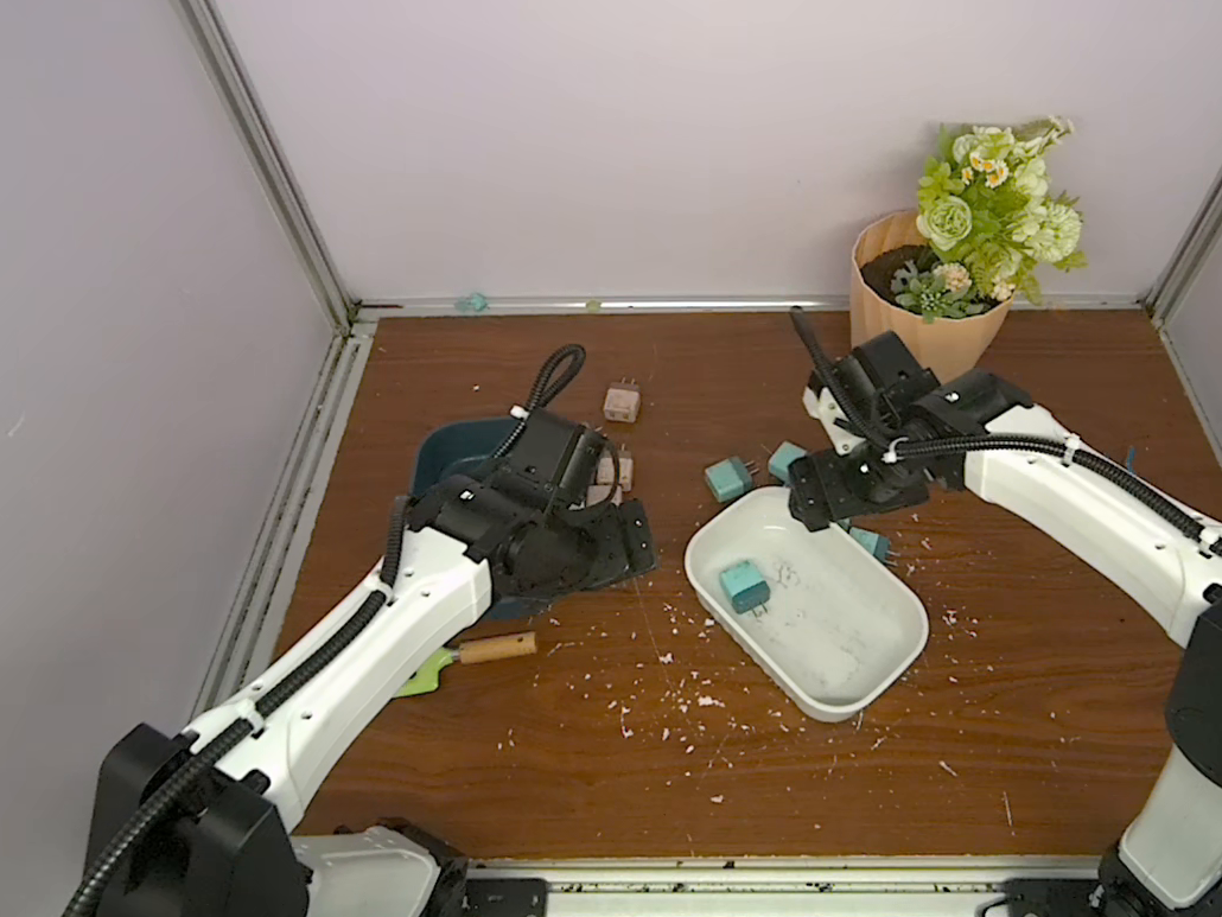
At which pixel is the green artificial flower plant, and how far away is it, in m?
(991, 223), 0.934 m
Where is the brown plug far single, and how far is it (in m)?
(621, 400), 1.100 m
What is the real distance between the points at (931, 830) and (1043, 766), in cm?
13.1
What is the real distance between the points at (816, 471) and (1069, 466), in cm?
25.9
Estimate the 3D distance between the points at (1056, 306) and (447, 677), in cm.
96.6
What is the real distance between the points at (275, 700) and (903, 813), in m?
0.598
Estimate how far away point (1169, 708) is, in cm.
50.7
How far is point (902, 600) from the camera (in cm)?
89.1
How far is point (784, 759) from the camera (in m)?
0.845
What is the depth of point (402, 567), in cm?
53.2
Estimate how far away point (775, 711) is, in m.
0.866
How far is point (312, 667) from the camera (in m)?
0.467
